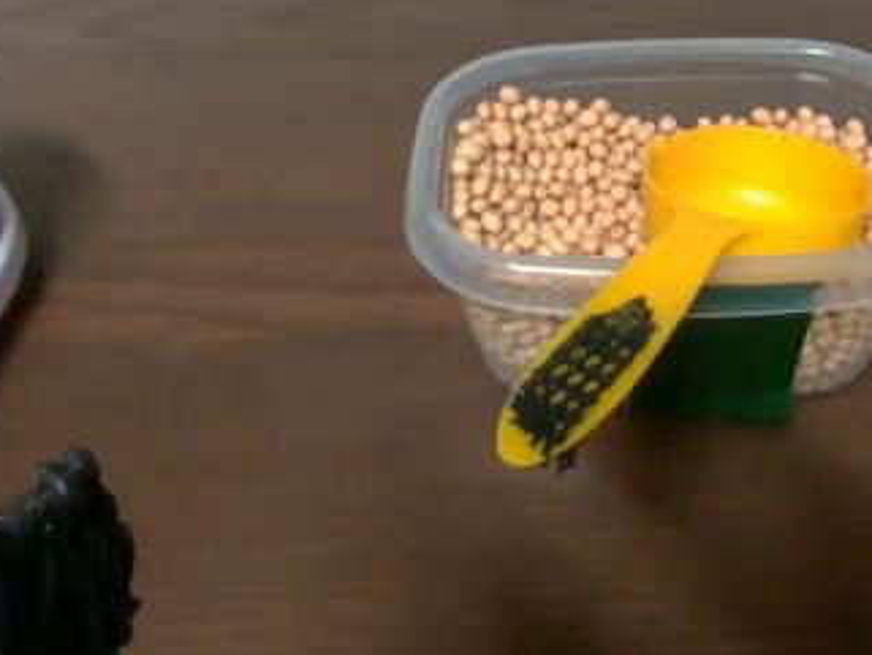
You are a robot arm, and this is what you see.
The yellow scoop near (672, 267), left or right of the fingertips, and how much?
A) right 3.1cm
B) left 3.1cm
=> A
How far ahead of the fingertips, along the gripper's axis, is the yellow scoop near (672, 267)?
A) 41.8cm
B) 21.7cm
C) 11.3cm
=> C
